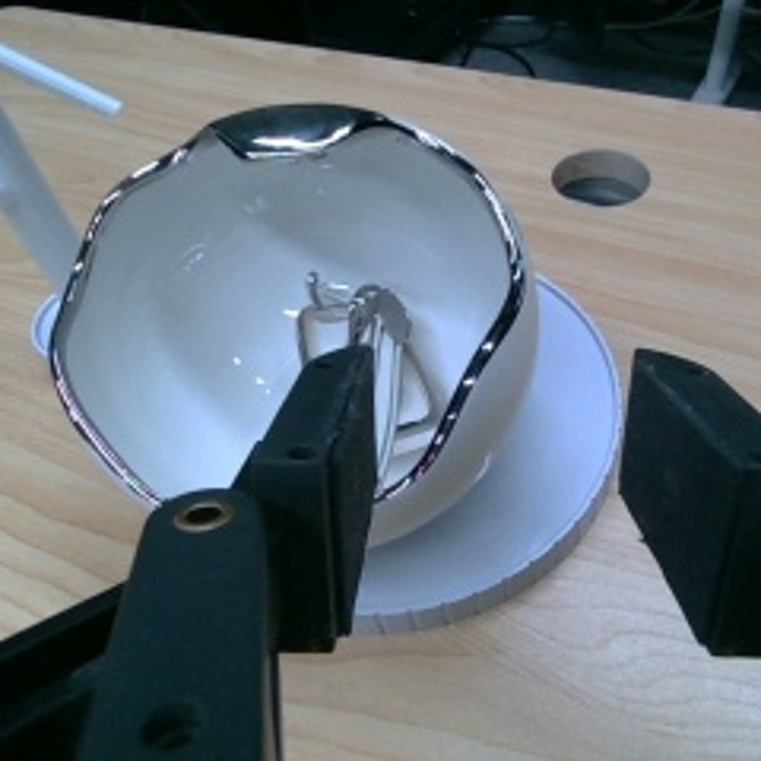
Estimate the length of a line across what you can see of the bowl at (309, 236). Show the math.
Real size ≈ 13.5 cm
Opposite edges: (72, 275), (534, 355)
Size in the image = √((534 - 72)² + (355 - 275)²) = 469 px
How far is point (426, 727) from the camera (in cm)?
19.8
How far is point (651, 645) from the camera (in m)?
0.207
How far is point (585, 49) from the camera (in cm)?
171.6
